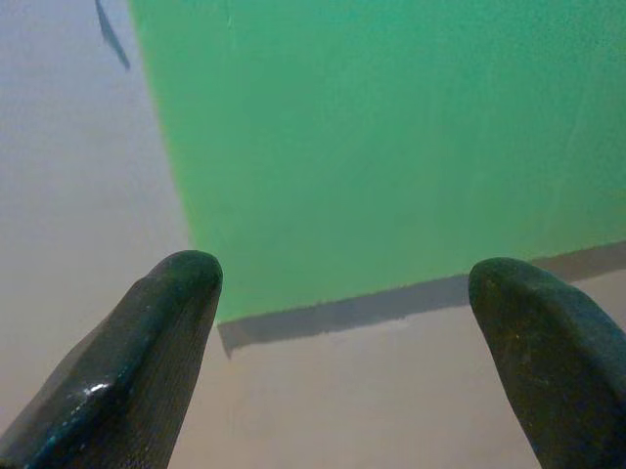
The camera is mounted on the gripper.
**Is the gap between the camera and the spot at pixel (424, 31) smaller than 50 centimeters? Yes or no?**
yes

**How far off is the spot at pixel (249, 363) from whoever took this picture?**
38.0 centimeters

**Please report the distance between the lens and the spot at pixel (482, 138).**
30.4 centimeters

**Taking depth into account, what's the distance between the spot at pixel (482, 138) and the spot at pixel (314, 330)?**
22.6 centimeters

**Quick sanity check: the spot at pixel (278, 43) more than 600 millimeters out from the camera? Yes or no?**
no

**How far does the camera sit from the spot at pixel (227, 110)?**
24.4 centimeters

